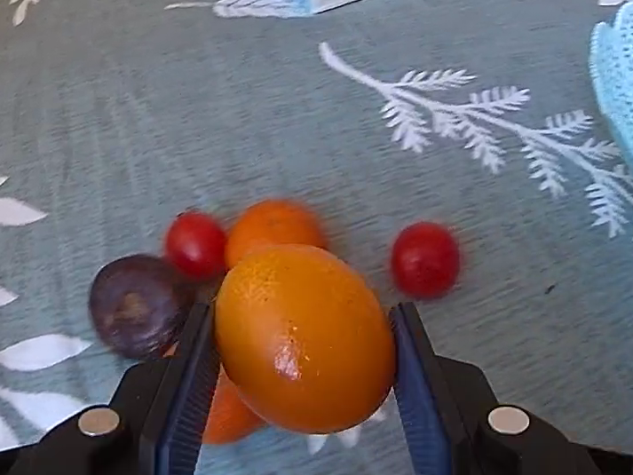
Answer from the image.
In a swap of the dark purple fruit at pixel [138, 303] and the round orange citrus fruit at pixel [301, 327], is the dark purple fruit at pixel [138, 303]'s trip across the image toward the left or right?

right

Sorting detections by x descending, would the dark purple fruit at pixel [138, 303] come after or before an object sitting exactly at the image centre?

after

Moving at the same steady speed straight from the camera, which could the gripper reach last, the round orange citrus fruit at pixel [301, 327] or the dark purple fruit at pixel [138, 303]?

the dark purple fruit

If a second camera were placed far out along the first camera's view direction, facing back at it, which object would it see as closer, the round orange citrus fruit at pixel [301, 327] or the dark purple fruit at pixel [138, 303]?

the dark purple fruit

